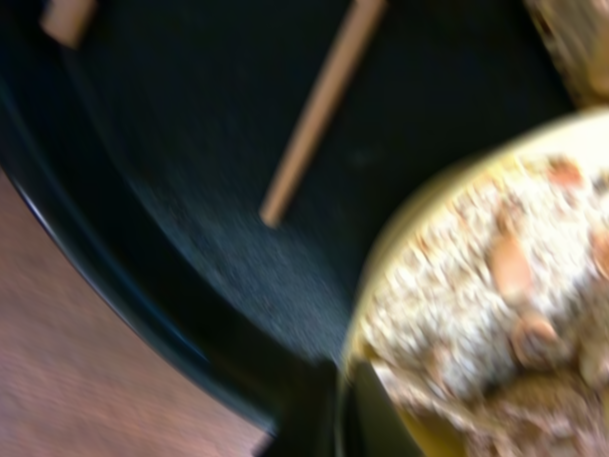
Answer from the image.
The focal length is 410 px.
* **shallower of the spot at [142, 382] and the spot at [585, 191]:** The spot at [585, 191].
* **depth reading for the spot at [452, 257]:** 11.6 centimetres.
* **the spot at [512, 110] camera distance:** 11.8 centimetres.
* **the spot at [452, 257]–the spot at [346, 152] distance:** 4.3 centimetres.
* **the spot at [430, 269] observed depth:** 11.6 centimetres.
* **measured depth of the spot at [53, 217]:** 11.0 centimetres.
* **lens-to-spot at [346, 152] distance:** 12.2 centimetres.
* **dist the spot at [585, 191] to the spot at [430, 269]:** 4.9 centimetres.
